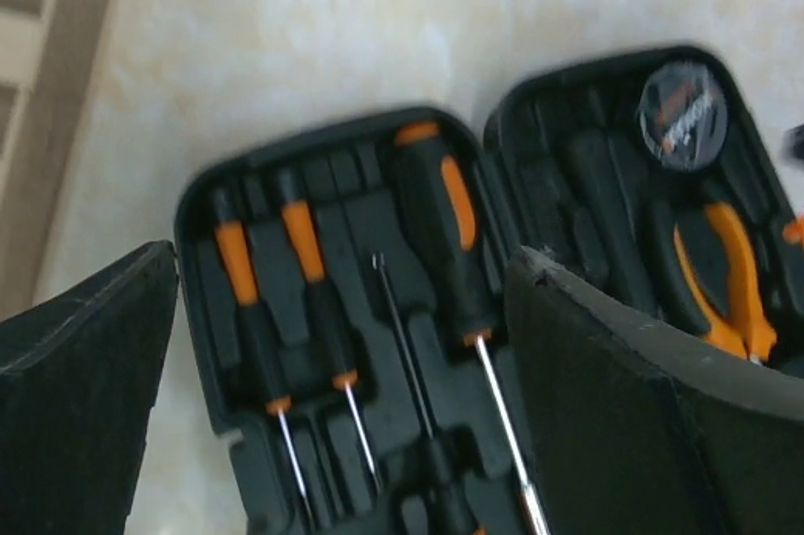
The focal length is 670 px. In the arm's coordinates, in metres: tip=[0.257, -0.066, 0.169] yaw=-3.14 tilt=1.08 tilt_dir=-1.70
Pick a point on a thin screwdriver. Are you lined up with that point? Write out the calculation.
Thin screwdriver: at (229, 234)
Where the gripper would land if lowered straight down: (255, 284)
Error right in the picture ≈ -0.011 m
Error up in the picture ≈ 0.020 m
Picture right, in the arm's axes = (cos(yaw), sin(yaw)) = (cos(-3.14), sin(-3.14)) = (-1.000, -0.002)
Picture up, in the arm's axes = (-sin(yaw), cos(yaw)) = (0.002, -1.000)
Move = error right × picture right + error up × picture up = -0.011 × (-1.000, -0.002) + 0.020 × (0.002, -1.000) = (0.011, -0.020) m
Goal = tip + move = (0.257, -0.066) + (0.011, -0.020) = (0.268, -0.086) m
Length of the move = √(0.011² + (-0.020)²) = 0.023 m
Lined up (within 0.02 m)? 0.023 ≥ 0.02, so no
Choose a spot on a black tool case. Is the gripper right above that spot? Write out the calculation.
Black tool case: at (552, 207)
Where the gripper would land if lowered straight down: (255, 284)
Error right in the picture ≈ 0.142 m
Error up in the picture ≈ 0.038 m
Picture right, in the arm's axes = (cos(yaw), sin(yaw)) = (cos(-3.14), sin(-3.14)) = (-1.000, -0.002)
Picture up, in the arm's axes = (-sin(yaw), cos(yaw)) = (0.002, -1.000)
Move = error right × picture right + error up × picture up = 0.142 × (-1.000, -0.002) + 0.038 × (0.002, -1.000) = (-0.142, -0.038) m
Goal = tip + move = (0.257, -0.066) + (-0.142, -0.038) = (0.115, -0.104) m
Length of the move = √((-0.142)² + (-0.038)²) = 0.147 m
Lined up (within 0.02 m)? 0.147 ≥ 0.02, so no
